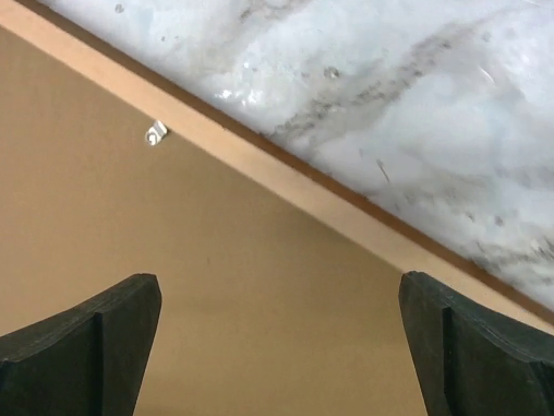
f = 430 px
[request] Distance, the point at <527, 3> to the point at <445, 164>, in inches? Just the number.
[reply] 2.8
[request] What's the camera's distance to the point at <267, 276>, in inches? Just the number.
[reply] 9.1
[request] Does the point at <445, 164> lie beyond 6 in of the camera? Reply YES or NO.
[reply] YES
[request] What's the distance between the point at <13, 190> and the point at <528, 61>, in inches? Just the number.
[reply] 11.3
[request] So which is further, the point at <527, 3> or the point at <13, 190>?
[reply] point at <13, 190>
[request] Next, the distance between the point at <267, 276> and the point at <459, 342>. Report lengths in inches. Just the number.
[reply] 5.7
